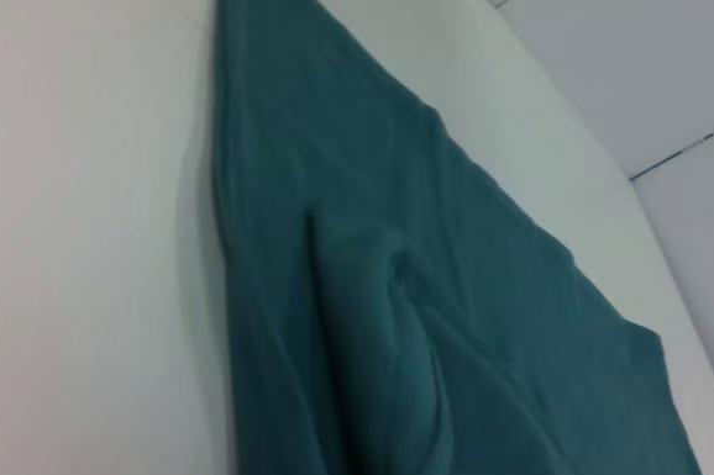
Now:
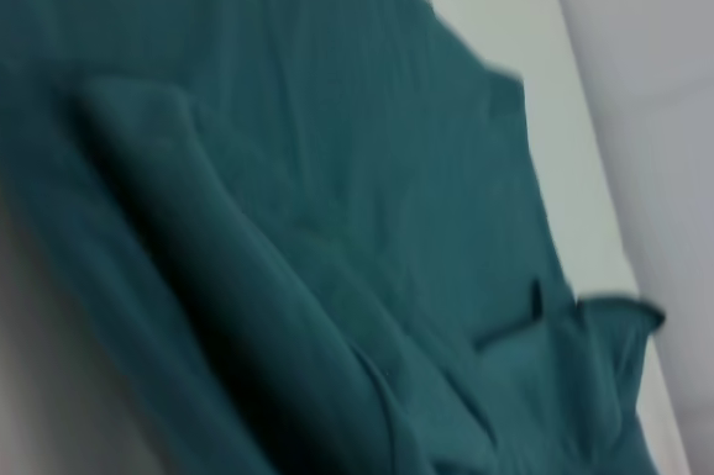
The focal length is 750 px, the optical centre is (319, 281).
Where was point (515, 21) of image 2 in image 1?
[644, 312]
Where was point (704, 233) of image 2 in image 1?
out of view
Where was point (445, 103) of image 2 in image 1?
[600, 383]
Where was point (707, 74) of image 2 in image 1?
out of view
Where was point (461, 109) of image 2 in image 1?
[614, 390]
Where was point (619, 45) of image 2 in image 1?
out of view
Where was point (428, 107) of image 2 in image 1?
[586, 387]
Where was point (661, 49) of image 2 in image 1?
out of view
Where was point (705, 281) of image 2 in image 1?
out of view
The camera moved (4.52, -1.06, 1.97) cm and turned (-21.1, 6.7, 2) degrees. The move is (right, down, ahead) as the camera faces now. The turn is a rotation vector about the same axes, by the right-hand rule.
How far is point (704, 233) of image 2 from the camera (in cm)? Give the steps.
Match in image 1: out of view, so can't triangulate
Estimated depth ≈ 84.2 cm
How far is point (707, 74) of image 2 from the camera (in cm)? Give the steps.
Match in image 1: out of view, so can't triangulate
Estimated depth ≈ 87.2 cm
